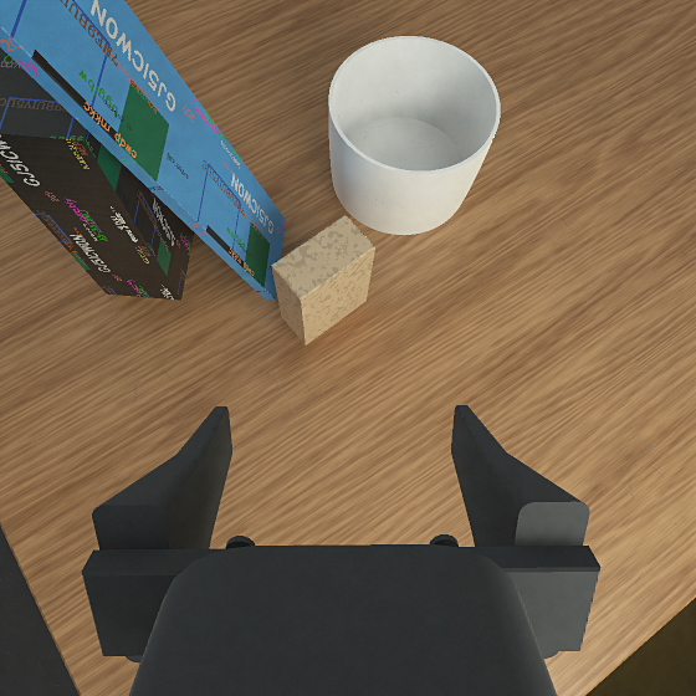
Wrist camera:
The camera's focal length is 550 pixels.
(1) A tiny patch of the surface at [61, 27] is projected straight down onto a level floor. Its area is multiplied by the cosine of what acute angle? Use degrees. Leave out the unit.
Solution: 70
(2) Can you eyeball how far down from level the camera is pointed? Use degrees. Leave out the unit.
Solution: 71
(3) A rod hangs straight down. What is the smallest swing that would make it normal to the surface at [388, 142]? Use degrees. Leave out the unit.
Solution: 0
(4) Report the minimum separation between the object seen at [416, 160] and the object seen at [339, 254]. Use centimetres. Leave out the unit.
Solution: 4
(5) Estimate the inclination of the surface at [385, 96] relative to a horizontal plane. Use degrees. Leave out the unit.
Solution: 87
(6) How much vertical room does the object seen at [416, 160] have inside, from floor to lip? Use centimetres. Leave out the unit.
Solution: 7
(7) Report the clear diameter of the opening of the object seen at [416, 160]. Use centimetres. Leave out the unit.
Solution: 11
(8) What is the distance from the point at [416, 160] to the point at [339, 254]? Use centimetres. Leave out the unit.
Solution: 16
